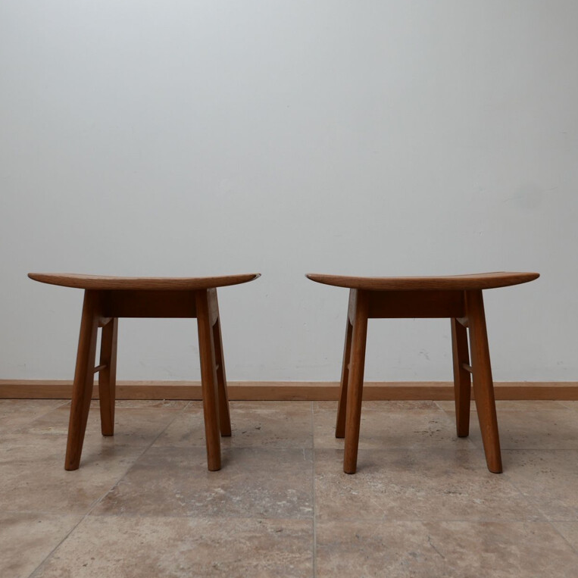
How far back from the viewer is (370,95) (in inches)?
88.9

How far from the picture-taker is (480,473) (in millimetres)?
1450

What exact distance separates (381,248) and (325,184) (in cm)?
38

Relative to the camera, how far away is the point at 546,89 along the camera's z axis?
2.25 m

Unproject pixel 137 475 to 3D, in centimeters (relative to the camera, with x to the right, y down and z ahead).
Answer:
(-42, 52, 143)

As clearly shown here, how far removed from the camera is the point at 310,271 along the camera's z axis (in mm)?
2285

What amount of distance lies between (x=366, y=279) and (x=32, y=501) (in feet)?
3.30

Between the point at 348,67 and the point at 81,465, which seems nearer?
the point at 81,465

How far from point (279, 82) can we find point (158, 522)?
1.84 meters

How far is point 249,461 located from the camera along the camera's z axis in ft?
5.06

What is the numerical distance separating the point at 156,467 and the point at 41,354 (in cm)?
116

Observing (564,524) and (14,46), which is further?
(14,46)

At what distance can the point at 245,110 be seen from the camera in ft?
7.46

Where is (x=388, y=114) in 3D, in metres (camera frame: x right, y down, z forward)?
(0.44, -0.77, 2.26)

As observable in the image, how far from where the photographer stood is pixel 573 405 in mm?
2184

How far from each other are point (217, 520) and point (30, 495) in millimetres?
518

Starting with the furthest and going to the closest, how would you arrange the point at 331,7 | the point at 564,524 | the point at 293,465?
the point at 331,7 → the point at 293,465 → the point at 564,524

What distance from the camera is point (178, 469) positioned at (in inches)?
58.1

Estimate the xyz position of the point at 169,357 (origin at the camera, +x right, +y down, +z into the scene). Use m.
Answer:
(-0.55, 0.31, 2.33)

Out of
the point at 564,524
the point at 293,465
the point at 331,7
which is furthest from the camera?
the point at 331,7

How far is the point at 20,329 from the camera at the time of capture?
2.35 m

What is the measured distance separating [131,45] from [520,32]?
5.61 ft
